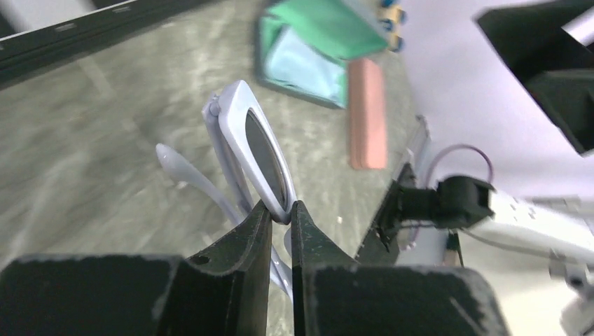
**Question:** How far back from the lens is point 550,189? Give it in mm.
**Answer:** About 706mm.

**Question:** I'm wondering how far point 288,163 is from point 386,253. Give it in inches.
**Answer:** About 11.9in.

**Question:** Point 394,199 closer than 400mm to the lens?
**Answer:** No.

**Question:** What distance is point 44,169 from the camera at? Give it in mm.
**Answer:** About 167mm.

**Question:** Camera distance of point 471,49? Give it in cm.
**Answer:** About 62.1cm.

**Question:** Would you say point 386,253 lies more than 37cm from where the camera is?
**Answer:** Yes.

